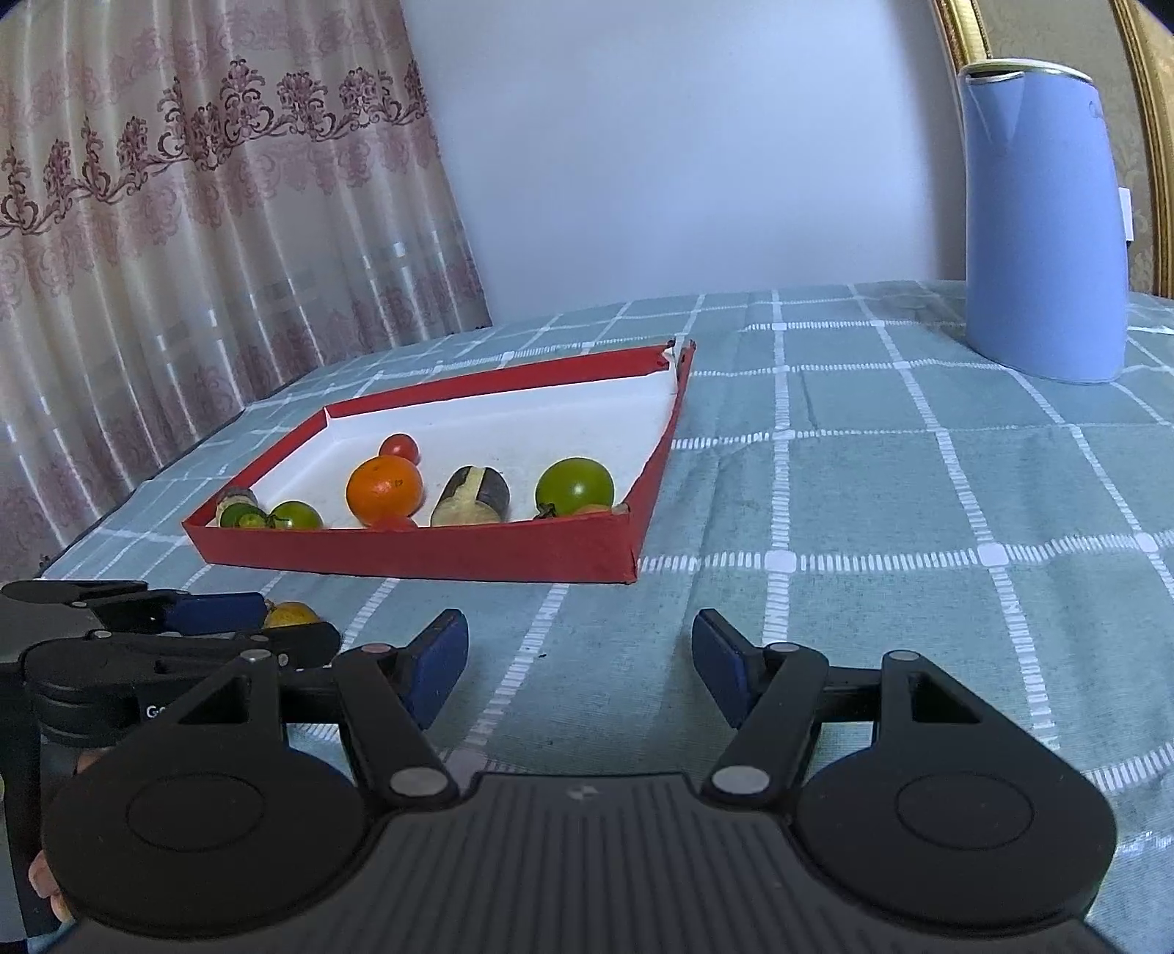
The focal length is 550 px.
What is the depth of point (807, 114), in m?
0.767
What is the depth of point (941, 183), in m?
0.699
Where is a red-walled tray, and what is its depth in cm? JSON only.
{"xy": [629, 392], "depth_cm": 37.0}
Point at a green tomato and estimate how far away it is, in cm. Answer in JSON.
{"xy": [572, 485], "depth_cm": 24.0}
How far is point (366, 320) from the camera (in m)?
1.213
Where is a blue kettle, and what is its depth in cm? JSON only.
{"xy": [1041, 326], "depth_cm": 26.7}
